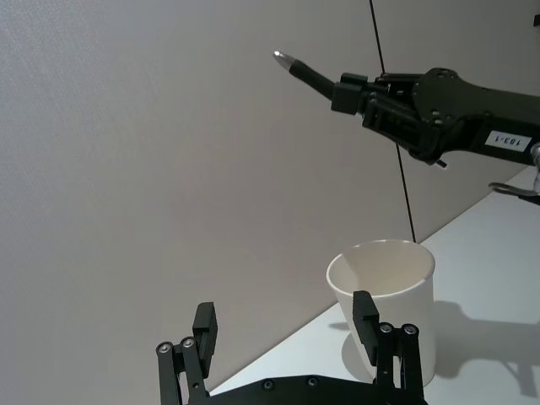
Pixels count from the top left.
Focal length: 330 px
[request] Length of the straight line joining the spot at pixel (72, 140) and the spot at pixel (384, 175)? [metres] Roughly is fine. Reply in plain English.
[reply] The vector from the spot at pixel (72, 140) to the spot at pixel (384, 175) has a length of 0.36 m.
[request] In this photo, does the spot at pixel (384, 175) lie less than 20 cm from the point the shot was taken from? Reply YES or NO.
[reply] NO
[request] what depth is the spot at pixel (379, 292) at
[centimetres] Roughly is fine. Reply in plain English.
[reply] The range from the camera to the spot at pixel (379, 292) is 32 cm.
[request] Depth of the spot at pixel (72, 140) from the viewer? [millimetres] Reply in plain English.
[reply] The distance between the lens and the spot at pixel (72, 140) is 260 mm.
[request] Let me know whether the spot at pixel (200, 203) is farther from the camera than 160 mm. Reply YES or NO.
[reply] YES
